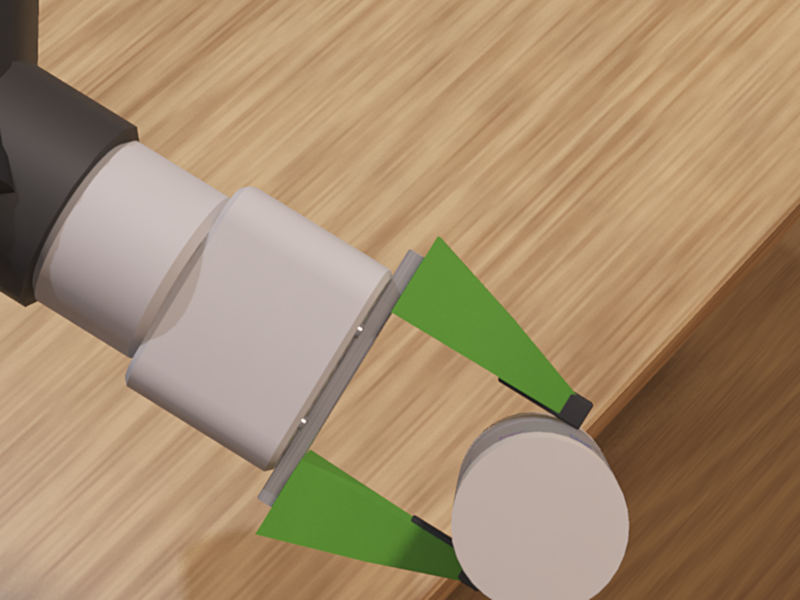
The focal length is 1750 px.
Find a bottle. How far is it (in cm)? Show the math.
Location: (537, 512)
Endpoints: (453, 505), (625, 505)
Size in pixels = 625 - 453 = 172 px
Physical size ≈ 4.9 cm
Depth = focal length · physical size / size in pixels = 1750 · 4.9 / 172 = 49.9 cm
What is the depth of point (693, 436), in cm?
154.0
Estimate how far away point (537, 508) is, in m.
0.504
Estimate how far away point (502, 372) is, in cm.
55.3
